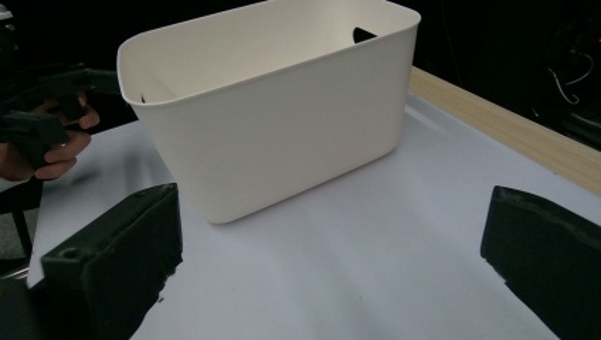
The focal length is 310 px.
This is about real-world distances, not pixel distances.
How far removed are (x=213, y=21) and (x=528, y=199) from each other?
357mm

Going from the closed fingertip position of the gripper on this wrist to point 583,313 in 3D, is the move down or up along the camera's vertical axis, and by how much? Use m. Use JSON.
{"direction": "down", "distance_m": 0.021}

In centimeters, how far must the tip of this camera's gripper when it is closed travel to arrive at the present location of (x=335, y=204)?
20.4

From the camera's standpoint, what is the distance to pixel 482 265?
0.815 ft

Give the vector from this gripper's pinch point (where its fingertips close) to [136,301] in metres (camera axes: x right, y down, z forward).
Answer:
(-0.046, 0.021, -0.043)

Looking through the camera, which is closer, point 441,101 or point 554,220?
point 554,220

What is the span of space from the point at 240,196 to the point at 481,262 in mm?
213

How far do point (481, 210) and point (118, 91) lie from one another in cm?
38.4

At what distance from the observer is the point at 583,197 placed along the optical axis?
0.284m

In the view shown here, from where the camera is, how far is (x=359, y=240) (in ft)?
0.920

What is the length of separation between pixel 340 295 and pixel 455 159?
202 mm

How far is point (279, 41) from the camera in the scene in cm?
39.5

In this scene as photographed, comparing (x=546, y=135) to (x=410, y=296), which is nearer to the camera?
(x=410, y=296)

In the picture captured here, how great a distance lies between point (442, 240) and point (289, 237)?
137 mm

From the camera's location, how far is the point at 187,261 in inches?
11.22

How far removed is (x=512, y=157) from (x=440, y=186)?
0.306ft

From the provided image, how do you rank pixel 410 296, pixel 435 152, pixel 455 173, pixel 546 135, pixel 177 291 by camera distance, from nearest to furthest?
pixel 410 296
pixel 177 291
pixel 455 173
pixel 435 152
pixel 546 135

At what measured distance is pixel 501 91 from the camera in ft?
3.912

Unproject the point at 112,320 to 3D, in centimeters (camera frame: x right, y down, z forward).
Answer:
(-3.8, 3.0, 6.1)

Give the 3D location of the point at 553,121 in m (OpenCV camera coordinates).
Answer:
(0.997, -0.196, 1.196)

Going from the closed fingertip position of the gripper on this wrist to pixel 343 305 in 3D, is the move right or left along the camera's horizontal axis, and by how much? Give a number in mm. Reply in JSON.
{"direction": "right", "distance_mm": 26}

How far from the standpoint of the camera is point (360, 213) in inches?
11.87

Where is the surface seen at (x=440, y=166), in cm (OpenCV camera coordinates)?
(15.4, -0.5, 33.5)

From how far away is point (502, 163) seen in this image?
326 mm

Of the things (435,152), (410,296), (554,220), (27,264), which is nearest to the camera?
(554,220)

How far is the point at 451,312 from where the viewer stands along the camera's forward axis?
22.6cm
